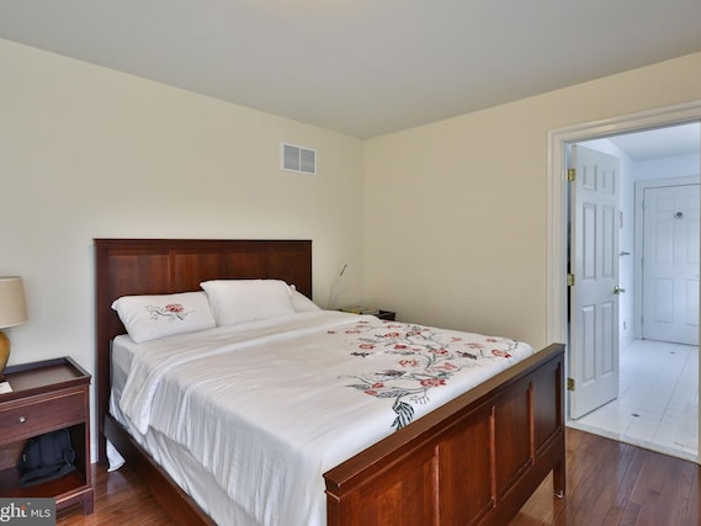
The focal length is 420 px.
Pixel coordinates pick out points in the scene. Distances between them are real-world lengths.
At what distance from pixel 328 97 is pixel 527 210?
1718mm

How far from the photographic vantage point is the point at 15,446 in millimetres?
2288

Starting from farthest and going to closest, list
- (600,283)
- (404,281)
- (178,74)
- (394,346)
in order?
(404,281) → (600,283) → (178,74) → (394,346)

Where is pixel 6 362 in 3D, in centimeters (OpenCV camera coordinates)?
(-176, 51, 221)

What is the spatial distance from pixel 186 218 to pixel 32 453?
160 centimetres

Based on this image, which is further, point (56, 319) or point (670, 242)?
point (670, 242)

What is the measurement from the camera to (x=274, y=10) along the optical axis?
1975mm

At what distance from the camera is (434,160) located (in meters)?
3.71

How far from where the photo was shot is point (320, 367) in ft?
6.13

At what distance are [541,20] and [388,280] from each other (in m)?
2.58

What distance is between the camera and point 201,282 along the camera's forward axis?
3011 millimetres

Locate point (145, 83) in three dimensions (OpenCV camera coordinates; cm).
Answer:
(-134, -118, 281)

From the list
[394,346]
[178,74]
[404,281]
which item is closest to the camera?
[394,346]

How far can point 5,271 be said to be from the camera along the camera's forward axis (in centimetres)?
233

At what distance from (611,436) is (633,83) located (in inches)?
91.9

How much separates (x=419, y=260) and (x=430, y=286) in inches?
10.4

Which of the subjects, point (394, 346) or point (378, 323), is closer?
point (394, 346)

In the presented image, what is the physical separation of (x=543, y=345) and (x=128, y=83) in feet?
11.1

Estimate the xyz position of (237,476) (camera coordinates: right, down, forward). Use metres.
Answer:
(-0.37, 0.70, 1.38)

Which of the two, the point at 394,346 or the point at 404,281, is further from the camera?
the point at 404,281

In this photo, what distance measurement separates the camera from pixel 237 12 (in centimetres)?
200

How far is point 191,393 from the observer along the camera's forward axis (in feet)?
5.54

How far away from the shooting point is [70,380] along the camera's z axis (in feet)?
6.93
